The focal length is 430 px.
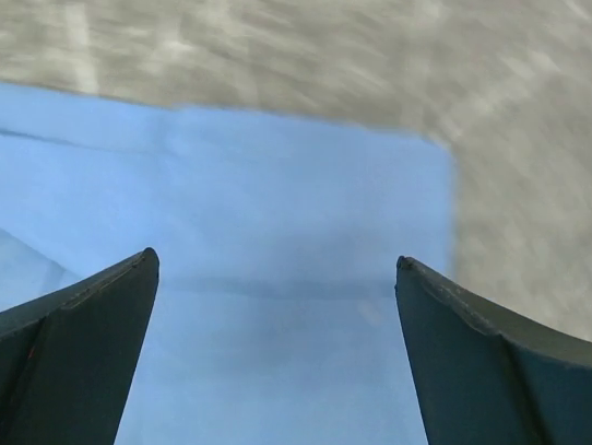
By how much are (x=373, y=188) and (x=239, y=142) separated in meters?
0.109

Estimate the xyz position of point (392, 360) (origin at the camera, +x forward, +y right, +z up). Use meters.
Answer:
(0.322, 0.072, -0.103)

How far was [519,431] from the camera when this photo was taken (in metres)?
0.069

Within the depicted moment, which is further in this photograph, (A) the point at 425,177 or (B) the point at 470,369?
(A) the point at 425,177

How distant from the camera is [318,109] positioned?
1.082ft

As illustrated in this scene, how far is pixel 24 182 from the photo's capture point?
277 mm

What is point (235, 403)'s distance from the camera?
1.000ft

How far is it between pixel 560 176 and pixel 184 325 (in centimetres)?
34.8

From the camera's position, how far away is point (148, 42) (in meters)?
0.301

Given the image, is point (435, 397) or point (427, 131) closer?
point (435, 397)

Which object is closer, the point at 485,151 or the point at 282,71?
the point at 282,71

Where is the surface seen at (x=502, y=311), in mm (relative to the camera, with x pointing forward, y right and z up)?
(96, 46, -20)

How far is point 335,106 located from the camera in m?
0.334

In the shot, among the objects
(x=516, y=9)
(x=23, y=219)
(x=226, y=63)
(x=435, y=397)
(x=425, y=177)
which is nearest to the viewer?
(x=435, y=397)

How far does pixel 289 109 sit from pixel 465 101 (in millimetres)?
156

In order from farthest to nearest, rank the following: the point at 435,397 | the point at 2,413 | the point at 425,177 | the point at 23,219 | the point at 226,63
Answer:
the point at 425,177, the point at 226,63, the point at 23,219, the point at 435,397, the point at 2,413

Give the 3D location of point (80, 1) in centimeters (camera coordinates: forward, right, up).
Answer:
(29.0, -15.1, 15.4)

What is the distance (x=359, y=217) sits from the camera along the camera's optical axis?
1.079 ft

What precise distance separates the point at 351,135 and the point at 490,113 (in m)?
0.134

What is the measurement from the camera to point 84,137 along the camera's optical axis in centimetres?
28.7

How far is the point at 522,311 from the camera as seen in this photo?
0.368 metres

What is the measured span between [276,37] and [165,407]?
28.0cm

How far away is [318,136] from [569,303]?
271mm
